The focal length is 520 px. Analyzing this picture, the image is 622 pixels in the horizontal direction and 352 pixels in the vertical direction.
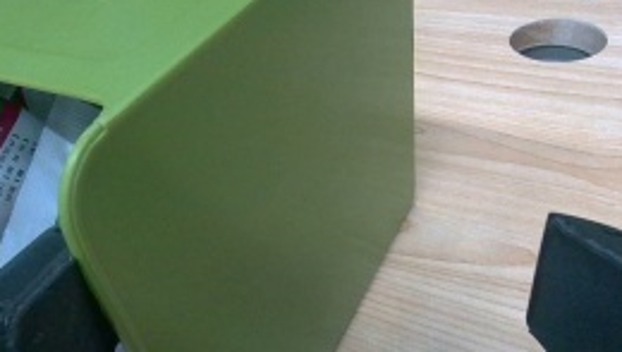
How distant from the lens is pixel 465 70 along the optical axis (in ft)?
0.98

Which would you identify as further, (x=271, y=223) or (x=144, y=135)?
(x=271, y=223)

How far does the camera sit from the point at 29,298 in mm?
59

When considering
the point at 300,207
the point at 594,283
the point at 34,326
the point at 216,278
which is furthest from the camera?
the point at 300,207

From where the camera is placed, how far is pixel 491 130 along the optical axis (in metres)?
0.26

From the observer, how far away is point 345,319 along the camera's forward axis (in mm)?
181

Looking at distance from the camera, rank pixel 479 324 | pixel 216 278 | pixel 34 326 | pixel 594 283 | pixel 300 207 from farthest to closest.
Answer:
pixel 479 324, pixel 300 207, pixel 216 278, pixel 594 283, pixel 34 326

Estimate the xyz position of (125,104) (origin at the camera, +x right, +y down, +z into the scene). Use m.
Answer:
(-0.027, -0.010, 0.075)

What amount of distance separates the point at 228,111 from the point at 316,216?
0.05m

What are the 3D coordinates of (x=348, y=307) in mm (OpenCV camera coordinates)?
(13, 46, 180)

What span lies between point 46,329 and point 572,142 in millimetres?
238

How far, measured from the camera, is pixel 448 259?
20.4 cm

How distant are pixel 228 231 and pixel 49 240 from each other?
3.8 cm

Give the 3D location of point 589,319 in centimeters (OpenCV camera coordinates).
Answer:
(4.4, 2.3, 8.3)

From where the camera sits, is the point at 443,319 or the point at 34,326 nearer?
the point at 34,326

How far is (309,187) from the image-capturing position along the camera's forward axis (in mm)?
134

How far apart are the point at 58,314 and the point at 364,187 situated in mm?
117

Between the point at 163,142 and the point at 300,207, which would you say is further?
the point at 300,207

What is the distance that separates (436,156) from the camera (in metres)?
0.25

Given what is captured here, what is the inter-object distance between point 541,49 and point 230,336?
0.943 ft

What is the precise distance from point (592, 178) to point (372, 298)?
0.11 metres

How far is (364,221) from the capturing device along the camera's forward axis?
17.6cm

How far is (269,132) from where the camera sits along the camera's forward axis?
112mm
